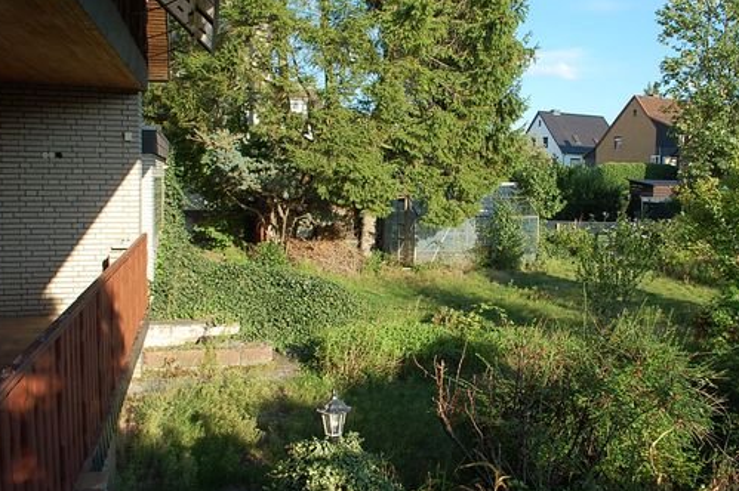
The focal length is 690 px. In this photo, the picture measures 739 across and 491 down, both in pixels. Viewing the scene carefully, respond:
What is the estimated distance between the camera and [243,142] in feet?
56.3

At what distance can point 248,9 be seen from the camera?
49.0ft

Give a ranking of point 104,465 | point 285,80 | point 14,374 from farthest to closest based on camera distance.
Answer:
1. point 285,80
2. point 104,465
3. point 14,374

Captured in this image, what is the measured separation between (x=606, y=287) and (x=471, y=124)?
787 centimetres

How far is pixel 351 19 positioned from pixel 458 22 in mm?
3173

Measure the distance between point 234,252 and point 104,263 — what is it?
33.9 feet

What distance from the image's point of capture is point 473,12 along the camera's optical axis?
680 inches

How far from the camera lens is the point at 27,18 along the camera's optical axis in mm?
4327

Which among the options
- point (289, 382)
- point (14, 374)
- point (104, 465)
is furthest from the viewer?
point (289, 382)

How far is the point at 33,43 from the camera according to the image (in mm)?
5215

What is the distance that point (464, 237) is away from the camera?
2050 centimetres

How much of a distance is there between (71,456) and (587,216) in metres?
31.8

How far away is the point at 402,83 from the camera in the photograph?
1611 cm

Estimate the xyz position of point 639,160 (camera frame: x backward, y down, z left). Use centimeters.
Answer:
(-5179, -652, -2064)

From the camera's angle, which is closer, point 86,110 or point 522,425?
point 522,425

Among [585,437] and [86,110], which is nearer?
[585,437]

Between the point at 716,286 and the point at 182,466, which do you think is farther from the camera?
the point at 716,286

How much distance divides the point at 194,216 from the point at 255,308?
8377mm

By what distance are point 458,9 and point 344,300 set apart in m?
8.77

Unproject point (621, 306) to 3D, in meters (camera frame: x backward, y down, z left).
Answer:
(-10.73, 0.97, -3.98)

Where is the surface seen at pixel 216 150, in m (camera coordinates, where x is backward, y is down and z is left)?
(-16.76, -2.31, 3.67)

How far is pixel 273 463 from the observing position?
6.87 meters

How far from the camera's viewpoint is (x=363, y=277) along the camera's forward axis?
1804cm
